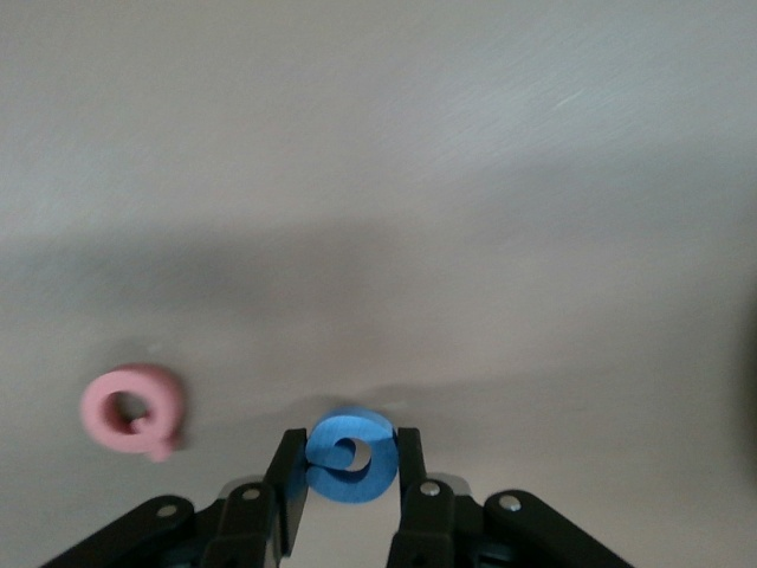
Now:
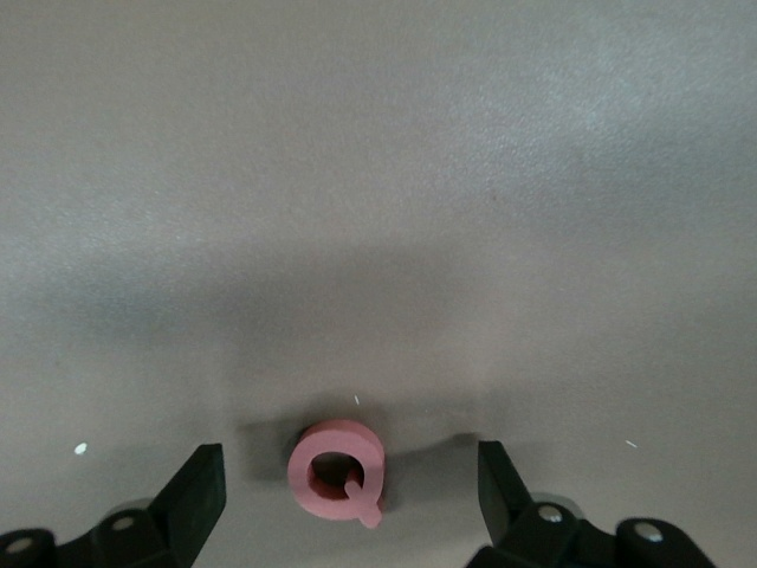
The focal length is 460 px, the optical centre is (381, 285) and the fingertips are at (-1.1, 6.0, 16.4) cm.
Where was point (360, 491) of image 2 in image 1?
[147, 429]
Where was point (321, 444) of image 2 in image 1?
[116, 382]
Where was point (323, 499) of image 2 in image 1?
[115, 432]
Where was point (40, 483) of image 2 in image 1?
out of view
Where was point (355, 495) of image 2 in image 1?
[143, 432]
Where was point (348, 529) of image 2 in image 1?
[133, 462]
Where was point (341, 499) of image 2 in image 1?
[131, 434]
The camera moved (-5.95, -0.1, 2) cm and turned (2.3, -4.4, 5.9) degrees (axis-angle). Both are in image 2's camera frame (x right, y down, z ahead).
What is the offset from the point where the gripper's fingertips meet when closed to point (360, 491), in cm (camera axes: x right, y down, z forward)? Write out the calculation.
Same point in image 1: (147, 429)
Lens distortion: small
With the camera's turn undone = (147, 429) rotated by (-2.3, 4.4, -5.9) degrees = (203, 465)
Parallax in x = 203 - 360 = -157 px
Pixels from centre = 203 - 381 = -178 px
Depth = (focal length * move right - pixels from centre * move ahead) / parallax = (460 * (-5.95) - (-178) * 2) / (-157) = (-2737 - (-356)) / (-157) = -2381 / (-157) = 15.2 cm
Right of the camera = (x - centre x) * depth / focal length = (360 - 381) * 15.2 / 460 = -0.7 cm
Down from the camera = (y - centre y) * depth / focal length = (491 - 285) * 15.2 / 460 = 6.8 cm
Offset = (right, down, depth) - fingertips = (-0.7, 6.8, 15.2) - (-1.1, 6.0, 16.4) = (0.4, 0.8, -1.2) cm
Would the fingertips close on that exact spot? yes
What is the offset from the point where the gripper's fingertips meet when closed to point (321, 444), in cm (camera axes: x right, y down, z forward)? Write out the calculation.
Same point in image 1: (116, 382)
Lens distortion: small
With the camera's turn undone = (116, 382) rotated by (-2.3, 4.4, -5.9) degrees = (170, 422)
Parallax in x = 170 - 321 = -151 px
Pixels from centre = 170 - 381 = -211 px
Depth = (focal length * move right - pixels from centre * move ahead) / parallax = (460 * (-5.95) - (-211) * 2) / (-151) = (-2737 - (-422)) / (-151) = -2315 / (-151) = 15.3 cm
Right of the camera = (x - centre x) * depth / focal length = (321 - 381) * 15.3 / 460 = -2.0 cm
Down from the camera = (y - centre y) * depth / focal length = (444 - 285) * 15.3 / 460 = 5.3 cm
Offset = (right, down, depth) - fingertips = (-2.0, 5.3, 15.3) - (-1.1, 6.0, 16.4) = (-0.9, -0.7, -1.1) cm
Would the fingertips close on that exact spot? yes
